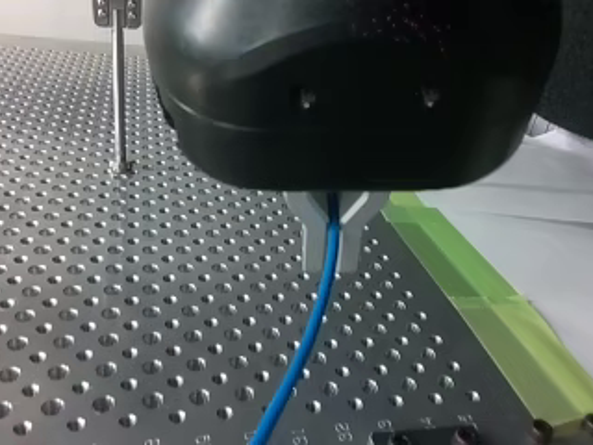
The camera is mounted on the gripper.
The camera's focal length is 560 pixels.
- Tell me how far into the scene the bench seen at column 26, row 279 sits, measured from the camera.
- 299 mm from the camera.
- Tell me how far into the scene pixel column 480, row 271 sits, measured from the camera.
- 373 mm from the camera.
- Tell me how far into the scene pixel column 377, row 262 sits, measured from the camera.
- 364 mm from the camera.
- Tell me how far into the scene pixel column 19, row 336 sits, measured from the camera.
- 261 mm from the camera.
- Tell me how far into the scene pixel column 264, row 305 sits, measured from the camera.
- 309 mm from the camera.
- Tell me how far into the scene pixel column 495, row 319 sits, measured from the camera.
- 328 mm from the camera.
